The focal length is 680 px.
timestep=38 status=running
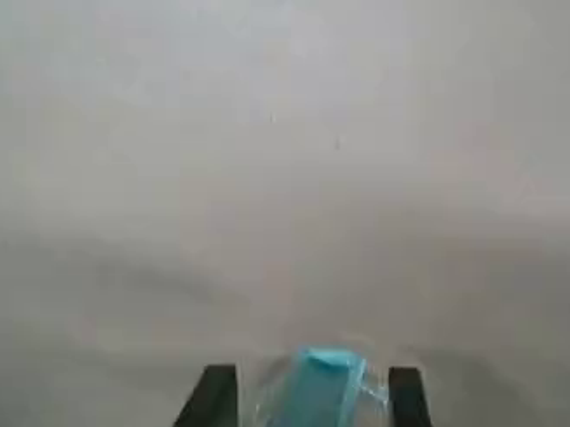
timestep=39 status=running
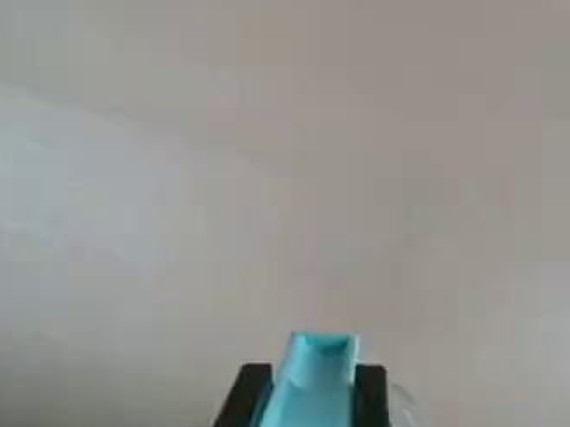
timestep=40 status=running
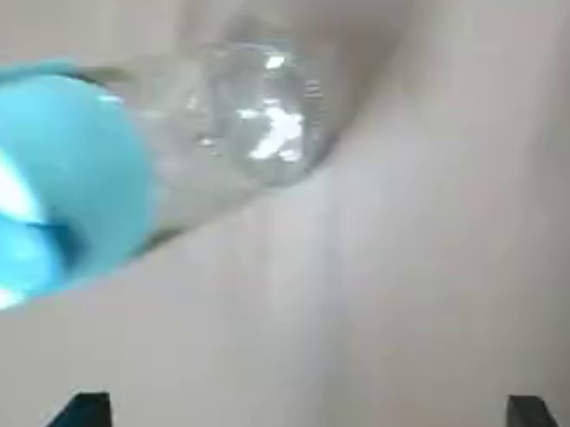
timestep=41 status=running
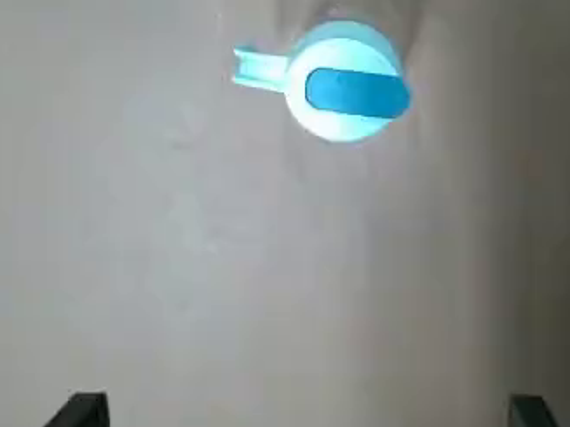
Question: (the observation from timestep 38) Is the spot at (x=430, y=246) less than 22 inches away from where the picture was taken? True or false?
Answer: true

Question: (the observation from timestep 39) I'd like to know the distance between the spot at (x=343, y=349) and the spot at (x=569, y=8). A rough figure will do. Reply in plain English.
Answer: The straight-line distance between the spot at (x=343, y=349) and the spot at (x=569, y=8) is 20 inches.

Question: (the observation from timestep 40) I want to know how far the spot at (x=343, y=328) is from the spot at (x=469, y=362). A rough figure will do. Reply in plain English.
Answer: The real-world distance between the spot at (x=343, y=328) and the spot at (x=469, y=362) is approximately 3 inches.

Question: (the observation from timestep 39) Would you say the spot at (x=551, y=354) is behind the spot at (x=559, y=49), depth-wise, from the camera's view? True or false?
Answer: false

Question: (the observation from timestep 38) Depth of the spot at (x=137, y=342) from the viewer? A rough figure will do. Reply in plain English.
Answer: The camera is separated from the spot at (x=137, y=342) by 11 inches.

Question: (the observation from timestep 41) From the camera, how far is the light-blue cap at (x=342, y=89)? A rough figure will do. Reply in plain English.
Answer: The distance between the lens and the light-blue cap at (x=342, y=89) is 14 inches.

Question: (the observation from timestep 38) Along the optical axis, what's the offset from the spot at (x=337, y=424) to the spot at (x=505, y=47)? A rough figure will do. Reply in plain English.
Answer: Along the optical axis, the spot at (x=505, y=47) is offset behind the spot at (x=337, y=424) by 3 inches.

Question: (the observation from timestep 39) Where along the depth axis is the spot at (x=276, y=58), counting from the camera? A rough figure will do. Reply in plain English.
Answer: Judging by eye, the spot at (x=276, y=58) is 19 inches from the camera.

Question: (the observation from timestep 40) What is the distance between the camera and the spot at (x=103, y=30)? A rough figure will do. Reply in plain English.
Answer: Along the camera's viewing axis, the spot at (x=103, y=30) is 15 inches out.

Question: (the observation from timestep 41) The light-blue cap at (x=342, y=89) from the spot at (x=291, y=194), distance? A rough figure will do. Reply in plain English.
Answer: The estimated distance from the spot at (x=291, y=194) to the light-blue cap at (x=342, y=89) is 9 inches.

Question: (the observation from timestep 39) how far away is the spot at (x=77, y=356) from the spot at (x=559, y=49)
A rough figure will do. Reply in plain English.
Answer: The distance from the spot at (x=559, y=49) to the spot at (x=77, y=356) is 17 inches.

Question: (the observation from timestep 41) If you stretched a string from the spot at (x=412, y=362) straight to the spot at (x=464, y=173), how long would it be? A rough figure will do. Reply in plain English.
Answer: A straight line from the spot at (x=412, y=362) to the spot at (x=464, y=173) would be 7 inches long.

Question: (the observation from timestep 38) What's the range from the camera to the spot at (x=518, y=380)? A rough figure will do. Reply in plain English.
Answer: The distance between the lens and the spot at (x=518, y=380) is 10 inches.

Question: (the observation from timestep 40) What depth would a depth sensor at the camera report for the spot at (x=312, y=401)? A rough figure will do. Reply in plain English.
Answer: Along the camera's viewing axis, the spot at (x=312, y=401) is 15 inches out.

